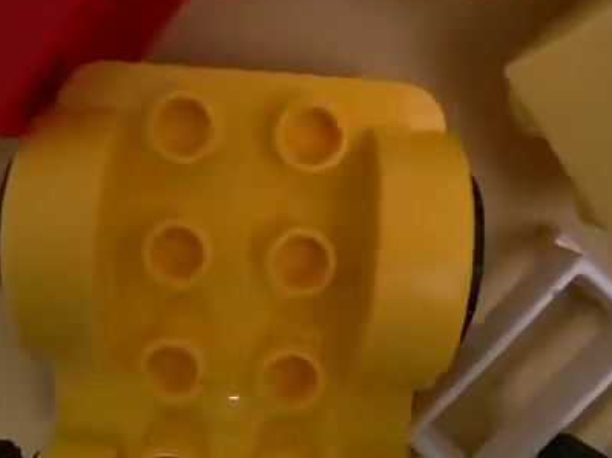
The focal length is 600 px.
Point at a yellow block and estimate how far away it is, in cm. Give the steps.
Location: (238, 248)
Edge pixels: (22, 340), (457, 340)
Size in pixels = 457 − 22 = 435 px
Actual size ≈ 5.3 cm
Distance from the camera = focal length × actual size / size in pixels = 600 × 5.3 / 435 = 7.3 cm
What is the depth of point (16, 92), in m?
0.067
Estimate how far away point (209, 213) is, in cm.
7.5
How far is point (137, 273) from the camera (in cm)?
7.5
